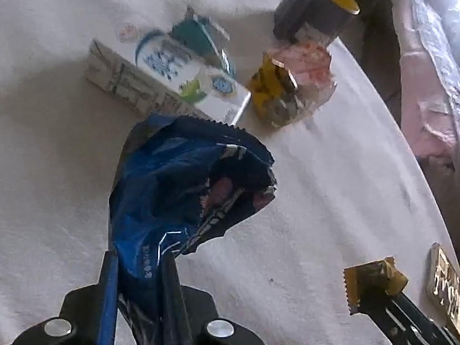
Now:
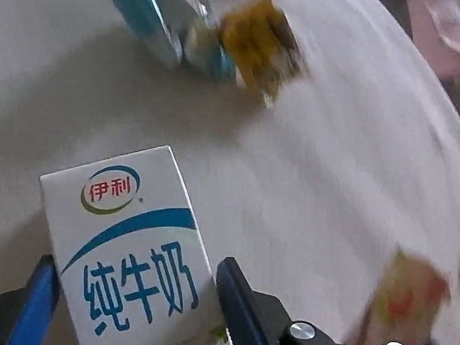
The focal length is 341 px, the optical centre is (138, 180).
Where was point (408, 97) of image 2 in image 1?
[386, 161]
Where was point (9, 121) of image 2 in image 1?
[117, 104]
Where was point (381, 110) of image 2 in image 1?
[364, 164]
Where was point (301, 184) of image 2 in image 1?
[303, 196]
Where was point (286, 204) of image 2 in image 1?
[292, 206]
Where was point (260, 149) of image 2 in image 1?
[278, 167]
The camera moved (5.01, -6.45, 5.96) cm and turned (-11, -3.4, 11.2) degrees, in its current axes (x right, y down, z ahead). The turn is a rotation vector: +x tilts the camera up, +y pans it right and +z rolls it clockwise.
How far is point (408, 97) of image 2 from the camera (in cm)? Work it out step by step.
Match in image 1: (386, 161)
Lens distortion: too large to triangulate
Depth ≈ 23.3 cm
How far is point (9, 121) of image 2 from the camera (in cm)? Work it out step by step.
Match in image 1: (117, 104)
Lens distortion: too large to triangulate
Depth ≈ 16.3 cm
